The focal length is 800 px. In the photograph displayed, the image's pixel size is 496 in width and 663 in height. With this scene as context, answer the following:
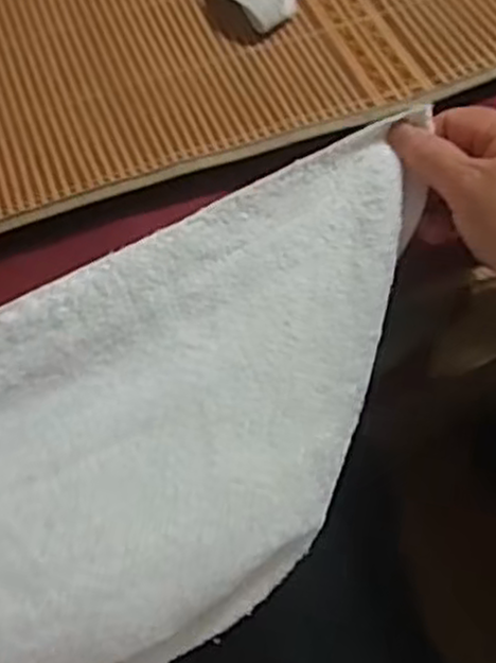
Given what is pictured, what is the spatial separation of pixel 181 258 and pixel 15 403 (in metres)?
0.109

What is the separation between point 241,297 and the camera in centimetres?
40.6

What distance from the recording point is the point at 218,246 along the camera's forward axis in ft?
1.323

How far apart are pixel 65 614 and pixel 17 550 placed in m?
0.039

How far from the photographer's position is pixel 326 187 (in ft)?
1.386

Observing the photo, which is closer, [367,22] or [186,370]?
[186,370]

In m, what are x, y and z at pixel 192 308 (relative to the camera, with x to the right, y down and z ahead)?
(-0.029, -0.012, 0.400)

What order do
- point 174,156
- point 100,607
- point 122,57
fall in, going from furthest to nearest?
point 122,57
point 174,156
point 100,607

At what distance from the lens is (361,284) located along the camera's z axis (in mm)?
413

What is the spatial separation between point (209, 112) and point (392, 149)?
0.125 metres

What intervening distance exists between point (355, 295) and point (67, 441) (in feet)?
0.533

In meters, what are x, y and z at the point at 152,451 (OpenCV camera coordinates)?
(-0.048, 0.059, 0.392)

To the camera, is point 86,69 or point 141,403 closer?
point 141,403

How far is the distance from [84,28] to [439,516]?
1.901 ft

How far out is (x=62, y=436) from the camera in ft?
1.270

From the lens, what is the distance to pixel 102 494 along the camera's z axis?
0.385 metres

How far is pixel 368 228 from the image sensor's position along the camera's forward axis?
16.42 inches

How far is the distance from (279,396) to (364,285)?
7.1 cm

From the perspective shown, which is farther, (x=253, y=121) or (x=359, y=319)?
(x=253, y=121)

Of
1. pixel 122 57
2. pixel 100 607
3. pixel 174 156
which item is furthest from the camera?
pixel 122 57

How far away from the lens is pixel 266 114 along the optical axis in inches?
19.38

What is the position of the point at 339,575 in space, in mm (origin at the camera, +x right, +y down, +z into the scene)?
(51, 138, 467)

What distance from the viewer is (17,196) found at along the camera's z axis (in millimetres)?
456
